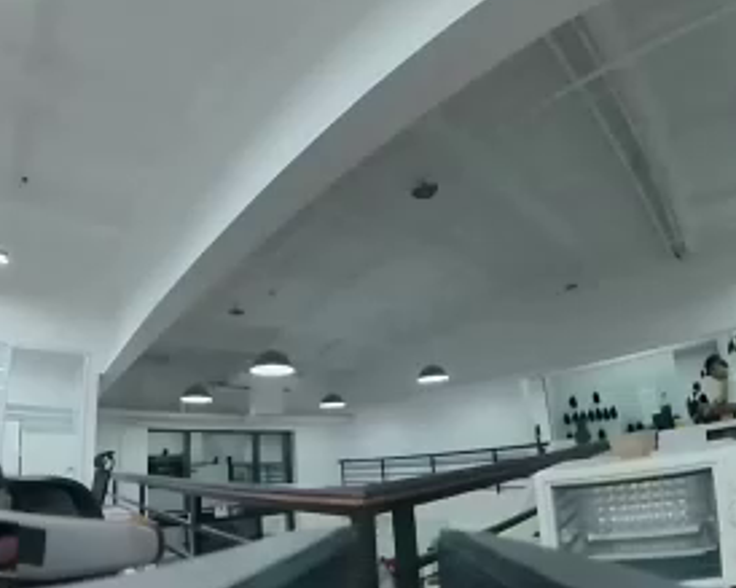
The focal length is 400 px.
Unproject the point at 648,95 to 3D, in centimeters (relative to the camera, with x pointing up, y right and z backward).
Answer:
(163.8, 216.3, -265.7)

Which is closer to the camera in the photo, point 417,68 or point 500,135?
point 417,68

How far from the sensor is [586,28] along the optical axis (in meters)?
2.167

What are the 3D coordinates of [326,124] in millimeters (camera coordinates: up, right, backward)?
(583, -148, -1370)

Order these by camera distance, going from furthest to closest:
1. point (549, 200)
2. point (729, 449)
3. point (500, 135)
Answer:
point (549, 200) → point (500, 135) → point (729, 449)

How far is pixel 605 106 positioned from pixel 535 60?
0.750m

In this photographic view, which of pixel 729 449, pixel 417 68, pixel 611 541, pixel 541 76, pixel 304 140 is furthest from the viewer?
pixel 541 76

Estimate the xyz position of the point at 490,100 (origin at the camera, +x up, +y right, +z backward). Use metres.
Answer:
(1.513, 0.913, -2.936)

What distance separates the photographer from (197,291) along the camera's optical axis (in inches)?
99.06

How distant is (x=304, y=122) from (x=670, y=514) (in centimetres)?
171.6

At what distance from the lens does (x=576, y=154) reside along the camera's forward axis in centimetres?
342.1

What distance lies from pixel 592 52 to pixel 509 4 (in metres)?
1.949

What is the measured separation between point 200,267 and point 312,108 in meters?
1.157

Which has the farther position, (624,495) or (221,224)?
(221,224)

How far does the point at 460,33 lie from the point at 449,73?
0.140 meters

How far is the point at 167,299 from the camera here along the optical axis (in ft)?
8.581

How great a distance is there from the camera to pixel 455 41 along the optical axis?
1058 mm

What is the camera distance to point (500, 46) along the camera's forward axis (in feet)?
3.503

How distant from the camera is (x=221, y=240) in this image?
78.45 inches

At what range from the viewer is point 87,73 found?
2.403 m

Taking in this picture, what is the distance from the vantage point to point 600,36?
2.206 meters

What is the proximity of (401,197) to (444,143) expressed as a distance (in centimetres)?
82.0

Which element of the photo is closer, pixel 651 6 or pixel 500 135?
pixel 651 6
